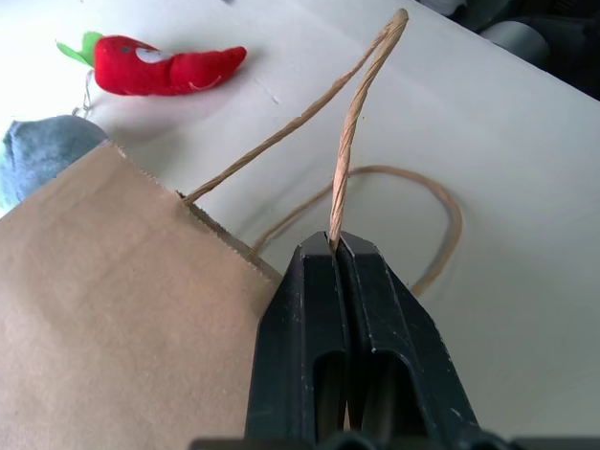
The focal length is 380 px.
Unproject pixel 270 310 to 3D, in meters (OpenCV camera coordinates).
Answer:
(-0.005, 0.016, 0.069)

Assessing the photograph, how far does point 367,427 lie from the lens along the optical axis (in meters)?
0.07

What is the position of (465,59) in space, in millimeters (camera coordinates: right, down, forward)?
(96, -96, 215)

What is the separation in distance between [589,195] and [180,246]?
178 millimetres

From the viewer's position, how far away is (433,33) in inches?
8.96

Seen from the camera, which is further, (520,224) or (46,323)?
(520,224)

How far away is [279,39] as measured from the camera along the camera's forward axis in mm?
265

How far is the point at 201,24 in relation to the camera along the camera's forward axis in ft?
0.98

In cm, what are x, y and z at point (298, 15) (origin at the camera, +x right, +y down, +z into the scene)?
(-0.1, -15.2, 27.0)

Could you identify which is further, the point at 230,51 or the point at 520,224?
the point at 230,51

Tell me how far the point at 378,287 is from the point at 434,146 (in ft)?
0.49

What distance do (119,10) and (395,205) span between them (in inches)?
12.72

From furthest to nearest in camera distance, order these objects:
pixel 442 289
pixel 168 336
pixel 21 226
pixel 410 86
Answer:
pixel 410 86
pixel 442 289
pixel 21 226
pixel 168 336

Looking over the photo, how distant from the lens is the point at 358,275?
72 mm

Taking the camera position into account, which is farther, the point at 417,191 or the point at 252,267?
the point at 417,191

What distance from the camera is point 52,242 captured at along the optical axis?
0.395 feet

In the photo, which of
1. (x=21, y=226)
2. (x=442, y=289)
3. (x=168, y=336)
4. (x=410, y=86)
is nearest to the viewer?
(x=168, y=336)

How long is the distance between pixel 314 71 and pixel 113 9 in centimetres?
23.3

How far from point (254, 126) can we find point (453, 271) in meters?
0.15

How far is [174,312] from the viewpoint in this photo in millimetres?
101

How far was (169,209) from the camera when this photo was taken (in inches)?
4.66

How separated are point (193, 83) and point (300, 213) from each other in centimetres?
13.1

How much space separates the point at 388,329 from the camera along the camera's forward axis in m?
0.06
